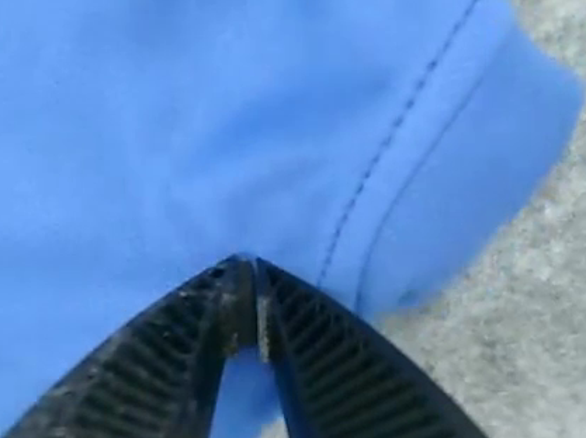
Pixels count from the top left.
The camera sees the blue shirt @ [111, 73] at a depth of 12 centimetres.
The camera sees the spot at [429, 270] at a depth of 13 centimetres.
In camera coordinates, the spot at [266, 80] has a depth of 12 centimetres.
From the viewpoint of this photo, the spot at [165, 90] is 12 centimetres away.
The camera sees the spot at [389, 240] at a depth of 12 centimetres.
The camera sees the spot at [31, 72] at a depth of 11 centimetres.
